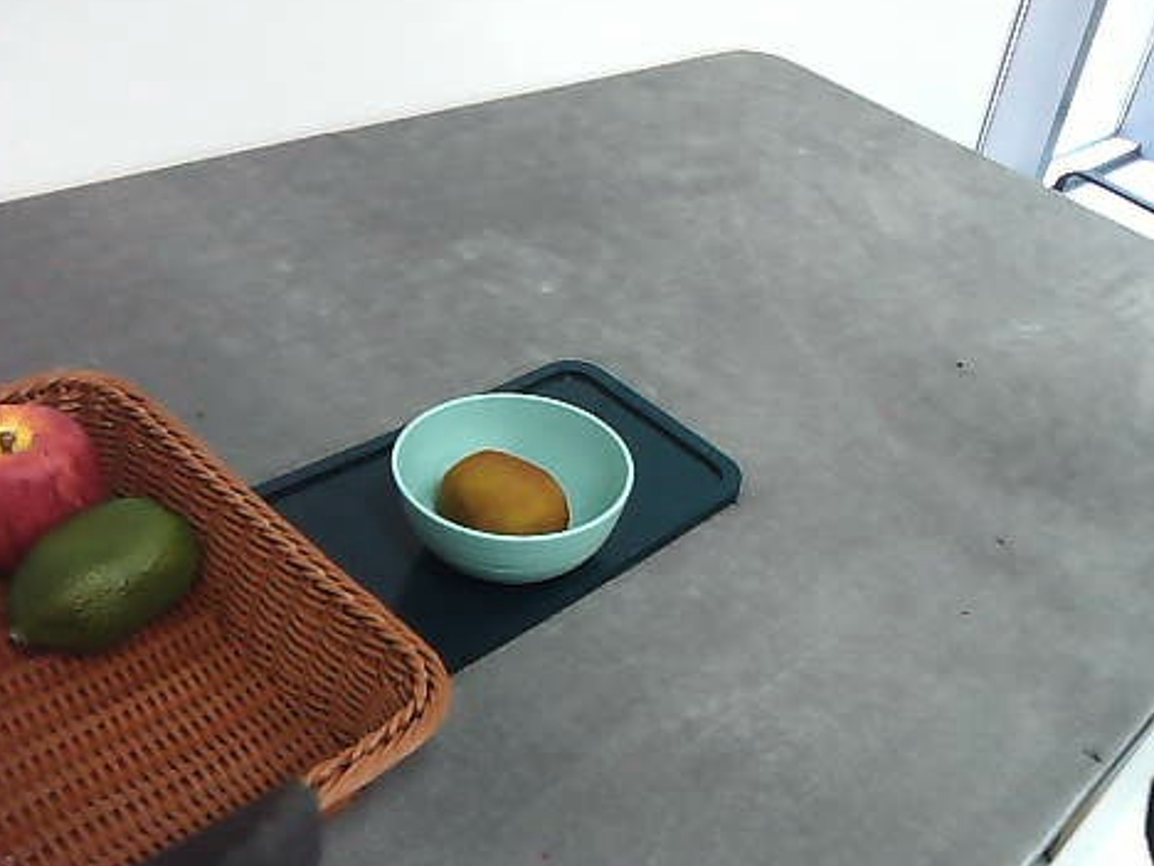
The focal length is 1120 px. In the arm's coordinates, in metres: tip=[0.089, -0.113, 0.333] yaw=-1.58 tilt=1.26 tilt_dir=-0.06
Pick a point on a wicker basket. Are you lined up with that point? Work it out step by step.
Wicker basket: pixel (82, 763)
Spot straight below the gripper: below the image
Gap right in the image ≈ -0.226 m
Gap up in the image ≈ 0.223 m
Image right, in the arm's axes = (cos(yaw), sin(yaw)) = (cos(-1.58), sin(-1.58)) = (-0.009, -1.000)
Image up, in the arm's axes = (-sin(yaw), cos(yaw)) = (1.000, -0.009)
Move = gap right * image right + gap up * image up = -0.226 * (-0.009, -1.000) + 0.223 * (1.000, -0.009) = (0.225, 0.224) m
New position = tip + move = (0.089, -0.113) + (0.225, 0.224) = (0.314, 0.111) m
Distance to move = sqrt(0.225^2 + 0.224^2) = 0.317 m
Lined up (within 0.02 m)? 0.317 >= 0.02, so no
